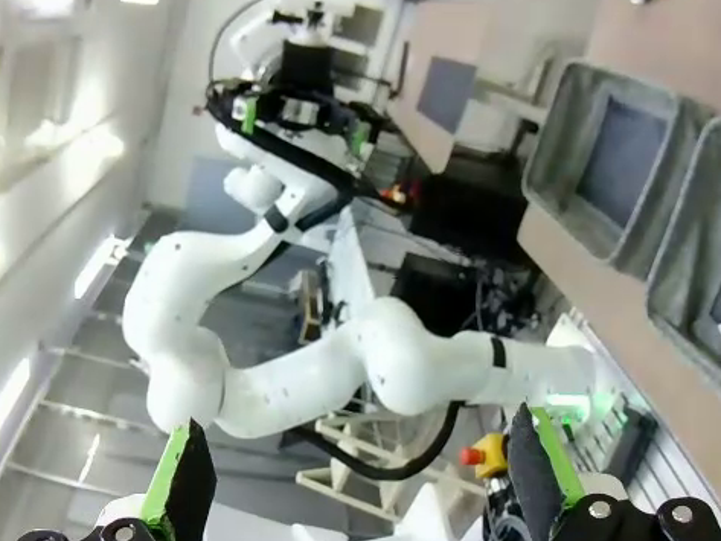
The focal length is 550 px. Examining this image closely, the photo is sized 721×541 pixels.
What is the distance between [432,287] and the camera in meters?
2.963

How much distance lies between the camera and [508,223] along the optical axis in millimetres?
1994

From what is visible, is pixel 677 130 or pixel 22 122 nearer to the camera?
pixel 677 130

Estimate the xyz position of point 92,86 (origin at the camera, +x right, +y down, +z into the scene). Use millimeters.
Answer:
(-1860, -1309, 3472)

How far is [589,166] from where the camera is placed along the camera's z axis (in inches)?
31.17

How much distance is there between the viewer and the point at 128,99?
4513 millimetres

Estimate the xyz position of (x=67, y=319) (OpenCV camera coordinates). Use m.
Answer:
(-2.299, 0.376, 3.991)

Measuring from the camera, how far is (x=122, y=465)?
10.164 ft

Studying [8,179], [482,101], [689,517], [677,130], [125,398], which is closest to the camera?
[689,517]

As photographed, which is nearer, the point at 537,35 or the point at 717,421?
the point at 717,421

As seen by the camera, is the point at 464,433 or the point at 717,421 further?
the point at 464,433

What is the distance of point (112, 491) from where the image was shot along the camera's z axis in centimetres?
290.5

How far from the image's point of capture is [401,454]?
240.6 centimetres

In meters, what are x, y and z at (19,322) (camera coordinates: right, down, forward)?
(-2.121, 0.314, 3.033)

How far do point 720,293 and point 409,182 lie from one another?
1.567 metres

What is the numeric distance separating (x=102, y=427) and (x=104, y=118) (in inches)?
91.66

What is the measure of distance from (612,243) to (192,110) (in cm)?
594.1

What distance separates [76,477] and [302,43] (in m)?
3.183

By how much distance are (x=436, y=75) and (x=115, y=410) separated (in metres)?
2.926

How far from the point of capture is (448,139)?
1842mm

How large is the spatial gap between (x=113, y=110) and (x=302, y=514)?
3.416 m

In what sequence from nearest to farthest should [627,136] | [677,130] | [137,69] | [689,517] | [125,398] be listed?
[689,517]
[677,130]
[627,136]
[125,398]
[137,69]

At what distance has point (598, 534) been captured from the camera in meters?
0.088
